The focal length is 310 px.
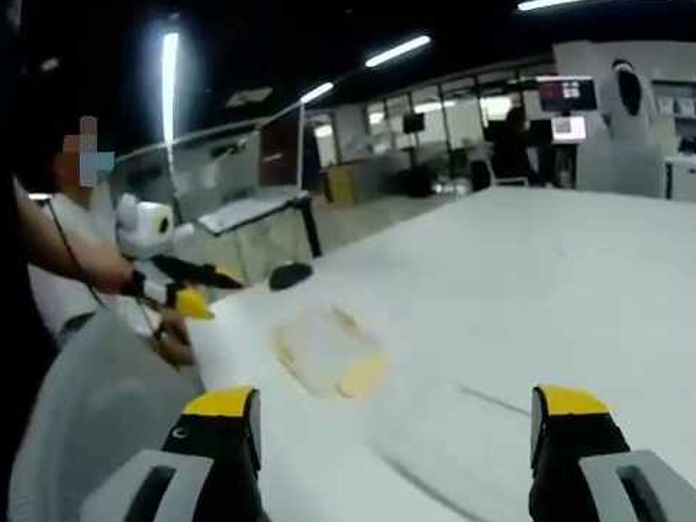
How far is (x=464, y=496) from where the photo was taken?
0.165m

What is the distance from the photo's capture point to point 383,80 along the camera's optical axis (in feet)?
15.803

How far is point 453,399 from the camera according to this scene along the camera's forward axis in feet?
0.860

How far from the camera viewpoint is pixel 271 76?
4354mm

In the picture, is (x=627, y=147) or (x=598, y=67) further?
(x=598, y=67)

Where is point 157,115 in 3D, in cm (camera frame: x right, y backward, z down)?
(-321.1, -388.8, -225.9)

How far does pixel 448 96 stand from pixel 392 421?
5.520m

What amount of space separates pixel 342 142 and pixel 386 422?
210.00 inches

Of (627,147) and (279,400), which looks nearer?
(279,400)

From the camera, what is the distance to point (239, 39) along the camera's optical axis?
2.996 meters

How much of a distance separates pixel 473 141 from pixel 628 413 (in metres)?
5.155

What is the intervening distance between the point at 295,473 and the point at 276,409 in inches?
3.55

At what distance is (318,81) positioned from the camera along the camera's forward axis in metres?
4.896

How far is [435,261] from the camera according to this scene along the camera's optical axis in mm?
579

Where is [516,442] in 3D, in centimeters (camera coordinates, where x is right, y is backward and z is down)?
(13.1, -19.2, 15.4)

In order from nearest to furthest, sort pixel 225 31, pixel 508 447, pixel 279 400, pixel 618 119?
1. pixel 508 447
2. pixel 279 400
3. pixel 618 119
4. pixel 225 31

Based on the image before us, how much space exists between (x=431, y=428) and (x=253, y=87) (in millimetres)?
5601

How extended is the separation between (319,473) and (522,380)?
21.1 centimetres

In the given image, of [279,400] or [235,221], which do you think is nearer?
[279,400]

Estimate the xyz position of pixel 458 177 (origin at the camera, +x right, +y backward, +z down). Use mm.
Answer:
(1730, -4494, -1319)

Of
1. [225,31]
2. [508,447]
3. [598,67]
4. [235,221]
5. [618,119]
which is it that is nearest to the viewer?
[508,447]

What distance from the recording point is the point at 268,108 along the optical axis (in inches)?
195.59

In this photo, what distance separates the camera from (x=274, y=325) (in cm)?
48.0
